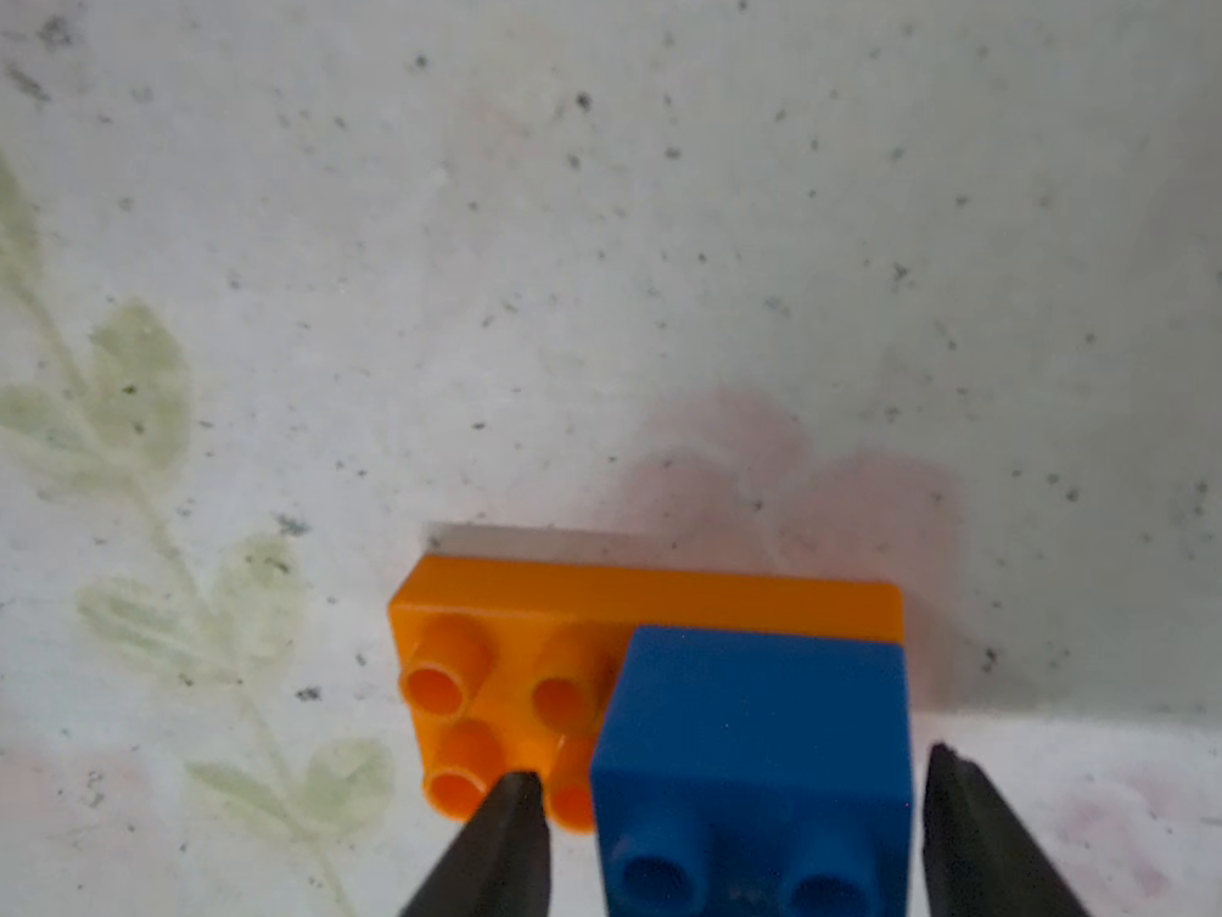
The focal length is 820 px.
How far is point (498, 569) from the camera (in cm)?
10.7
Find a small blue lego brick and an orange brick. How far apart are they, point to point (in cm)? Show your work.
Small blue lego brick: at (752, 755), depth ≈ 8.4 cm
Orange brick: at (509, 633), depth ≈ 10.1 cm
Offset across the image ≈ 3.0 cm
Depth offset = 10.1 - 8.4 = 1.7 cm
Straight-line distance = √(offset across the image² + depth offset²) = √(3.0² + 1.7²) = 3.4 cm
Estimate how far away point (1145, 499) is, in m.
0.093
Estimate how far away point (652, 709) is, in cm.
8.9
